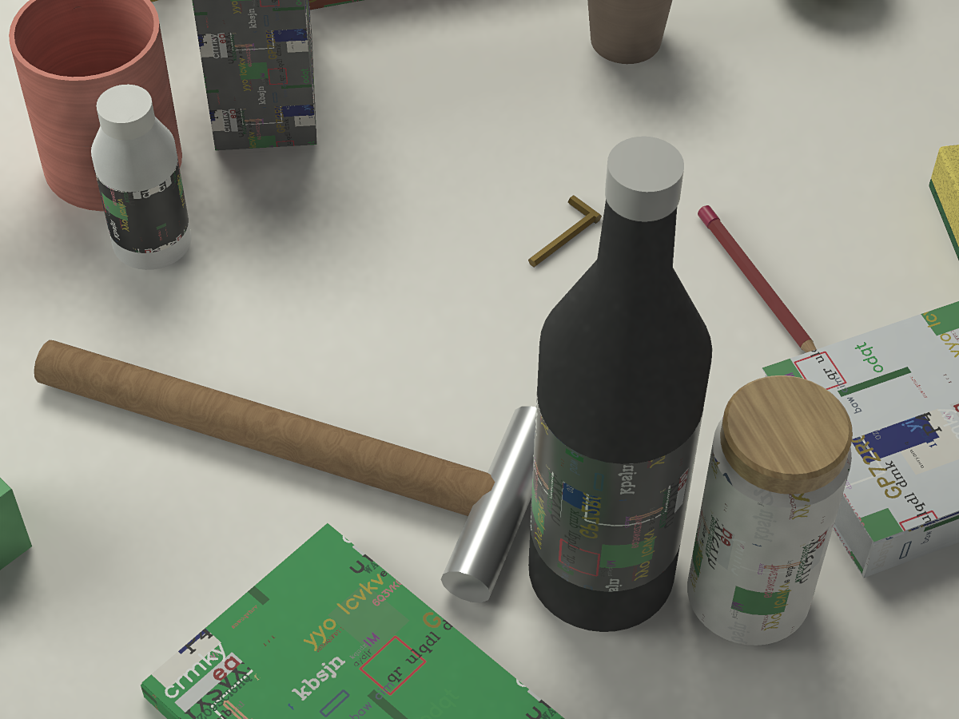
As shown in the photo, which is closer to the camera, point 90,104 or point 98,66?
point 90,104

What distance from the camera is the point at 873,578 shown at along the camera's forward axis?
0.953m

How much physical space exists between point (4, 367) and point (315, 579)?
9.24 inches

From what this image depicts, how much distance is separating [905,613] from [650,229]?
317mm

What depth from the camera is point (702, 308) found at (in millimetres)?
1063

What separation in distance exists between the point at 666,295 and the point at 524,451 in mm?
224

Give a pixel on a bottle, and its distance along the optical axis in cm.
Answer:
(139,180), 102.0 cm

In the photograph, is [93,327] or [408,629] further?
[93,327]

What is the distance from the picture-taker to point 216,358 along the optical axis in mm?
1039

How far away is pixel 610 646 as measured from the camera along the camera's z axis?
3.043 ft

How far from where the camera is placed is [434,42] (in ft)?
3.935

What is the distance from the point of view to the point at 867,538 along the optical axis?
0.938 m

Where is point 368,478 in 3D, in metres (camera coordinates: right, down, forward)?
(-0.058, 0.063, 0.970)

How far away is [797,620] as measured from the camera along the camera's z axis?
91.7 cm

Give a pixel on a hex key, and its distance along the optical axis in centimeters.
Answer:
[569,232], 109.1 centimeters

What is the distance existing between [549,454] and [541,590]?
0.398ft

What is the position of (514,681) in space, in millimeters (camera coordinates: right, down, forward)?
(17, 158, 900)

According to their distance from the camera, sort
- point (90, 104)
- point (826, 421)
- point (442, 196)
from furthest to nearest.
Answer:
point (442, 196) → point (90, 104) → point (826, 421)

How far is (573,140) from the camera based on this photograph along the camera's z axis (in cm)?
114.6
